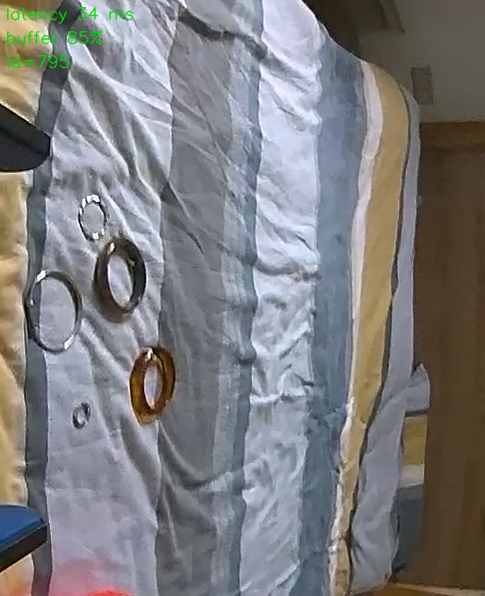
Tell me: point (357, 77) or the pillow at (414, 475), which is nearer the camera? point (357, 77)
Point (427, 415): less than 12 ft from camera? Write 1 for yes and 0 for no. 1
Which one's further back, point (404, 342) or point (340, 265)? point (404, 342)
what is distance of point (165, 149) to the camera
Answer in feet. 2 ft
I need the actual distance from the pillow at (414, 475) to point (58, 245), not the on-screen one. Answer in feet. 6 ft
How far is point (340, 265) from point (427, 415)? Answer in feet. 3 ft
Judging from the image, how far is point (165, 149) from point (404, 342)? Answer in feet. 4 ft
